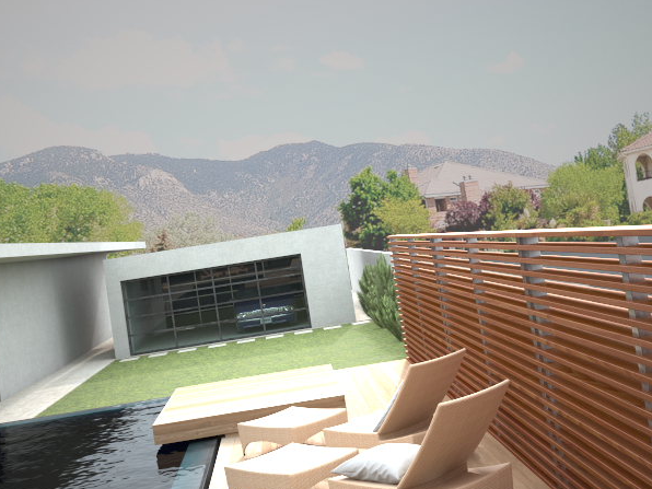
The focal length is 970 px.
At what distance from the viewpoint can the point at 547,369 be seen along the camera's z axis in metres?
6.30

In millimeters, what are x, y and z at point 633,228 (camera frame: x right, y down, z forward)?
(1416, -79, 4497)

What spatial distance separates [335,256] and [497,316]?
19662 millimetres

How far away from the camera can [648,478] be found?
15.7 ft

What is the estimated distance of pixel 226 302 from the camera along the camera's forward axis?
90.3 feet

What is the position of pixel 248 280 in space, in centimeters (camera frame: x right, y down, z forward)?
(-219, 101, 2757)

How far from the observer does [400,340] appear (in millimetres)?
21323

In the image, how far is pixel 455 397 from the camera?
33.9 ft

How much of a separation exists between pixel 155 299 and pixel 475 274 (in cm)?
2018

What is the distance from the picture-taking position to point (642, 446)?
4.79m

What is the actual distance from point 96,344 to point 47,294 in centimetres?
631

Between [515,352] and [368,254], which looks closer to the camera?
[515,352]

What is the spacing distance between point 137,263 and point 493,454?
20508 mm

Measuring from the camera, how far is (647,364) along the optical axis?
4.53 m

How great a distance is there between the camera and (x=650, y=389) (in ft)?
15.3

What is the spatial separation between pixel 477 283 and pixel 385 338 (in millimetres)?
14147

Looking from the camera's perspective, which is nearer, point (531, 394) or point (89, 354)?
point (531, 394)

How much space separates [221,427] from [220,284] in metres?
17.5

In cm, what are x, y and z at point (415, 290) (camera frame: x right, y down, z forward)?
(110, 56, 1210)

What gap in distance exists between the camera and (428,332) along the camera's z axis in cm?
1128

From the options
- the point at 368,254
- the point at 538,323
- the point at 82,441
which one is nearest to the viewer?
the point at 538,323

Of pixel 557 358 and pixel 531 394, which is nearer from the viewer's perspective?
pixel 557 358

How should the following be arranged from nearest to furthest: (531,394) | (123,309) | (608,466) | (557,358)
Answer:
(608,466)
(557,358)
(531,394)
(123,309)
